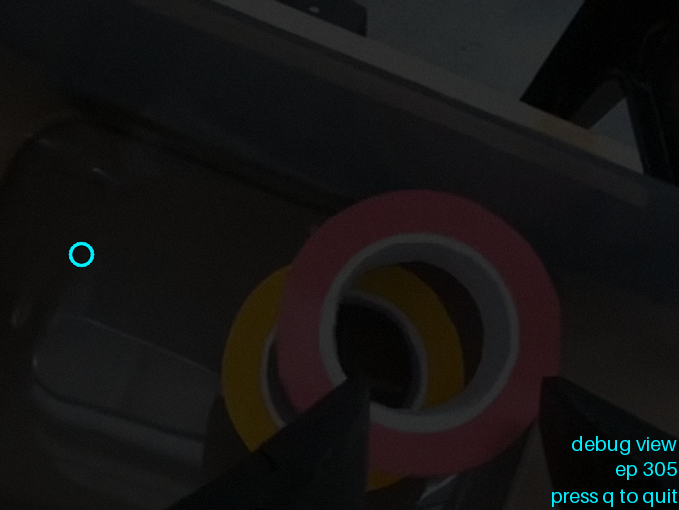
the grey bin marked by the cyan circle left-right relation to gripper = left
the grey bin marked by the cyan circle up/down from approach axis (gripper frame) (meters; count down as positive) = -0.013
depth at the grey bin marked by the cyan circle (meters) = 0.162
